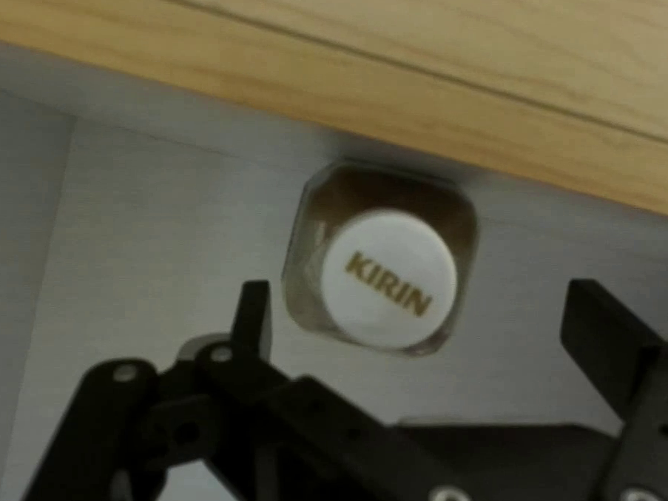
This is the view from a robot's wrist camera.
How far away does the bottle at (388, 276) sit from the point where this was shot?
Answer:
About 11.6 cm.
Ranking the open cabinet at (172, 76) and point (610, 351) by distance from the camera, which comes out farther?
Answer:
Point (610, 351).
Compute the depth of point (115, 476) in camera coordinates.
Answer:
About 8.1 cm.
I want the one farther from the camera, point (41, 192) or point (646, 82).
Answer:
Point (41, 192).
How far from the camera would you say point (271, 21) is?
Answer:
About 11.2 cm.
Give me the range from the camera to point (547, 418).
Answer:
About 44.2 cm.
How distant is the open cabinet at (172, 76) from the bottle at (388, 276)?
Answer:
About 6.1 cm.
